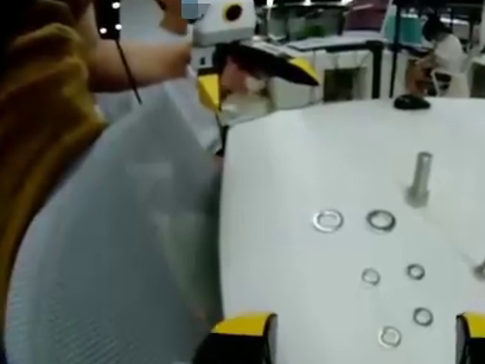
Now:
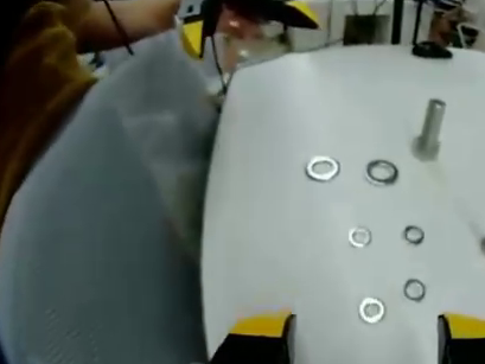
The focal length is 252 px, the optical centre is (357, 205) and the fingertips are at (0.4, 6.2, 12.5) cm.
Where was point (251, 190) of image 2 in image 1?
[263, 242]
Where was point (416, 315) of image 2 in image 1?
[427, 338]
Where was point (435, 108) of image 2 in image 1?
[423, 160]
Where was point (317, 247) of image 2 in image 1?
[331, 289]
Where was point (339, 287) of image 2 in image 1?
[356, 321]
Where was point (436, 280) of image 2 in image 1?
[441, 306]
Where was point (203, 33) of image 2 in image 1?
[219, 86]
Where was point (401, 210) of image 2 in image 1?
[402, 252]
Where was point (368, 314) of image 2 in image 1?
[385, 341]
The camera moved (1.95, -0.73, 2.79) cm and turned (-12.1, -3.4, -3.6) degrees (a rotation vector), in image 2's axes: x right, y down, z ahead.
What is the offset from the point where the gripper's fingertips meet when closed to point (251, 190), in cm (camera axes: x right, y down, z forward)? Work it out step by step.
In image 1: (263, 242)
Lens distortion: small
With the camera's turn undone = (263, 242) rotated by (12.1, 3.4, 3.6) degrees = (280, 183)
Disparity in x = 280 − 251 = 29 px
Pixels from centre = 280 − 357 = -77 px
Depth = (focal length × move right − pixels from centre × move ahead) / disparity = (252 × 1.95 − (-77) × 2.79) / 29 = (491.4 − (-214.83)) / 29 = 706.23 / 29 = 24.4 cm
Right of the camera ≈ -10.9 cm
Down from the camera ≈ -1.5 cm
Offset = (right, down, depth) − fingertips = (-10.9, -1.5, 24.4) − (0.4, 6.2, 12.5) = (-11.3, -7.7, 11.9) cm
Is that point where the fingertips would close? no
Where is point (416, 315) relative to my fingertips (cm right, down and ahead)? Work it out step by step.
In image 1: (427, 338)
Lens distortion: too large to triangulate
Estimated depth ≈ 16.6 cm
Right of the camera ≈ 4.2 cm
Down from the camera ≈ 8.0 cm
Offset = (right, down, depth) − fingertips = (4.2, 8.0, 16.6) − (0.4, 6.2, 12.5) = (3.8, 1.8, 4.1) cm
Is that point where the fingertips would close? no
